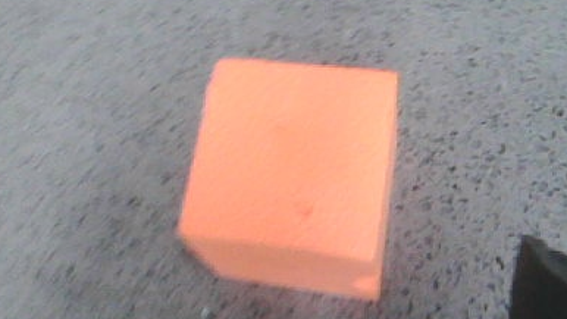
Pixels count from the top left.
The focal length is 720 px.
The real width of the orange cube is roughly 0.060 meters.
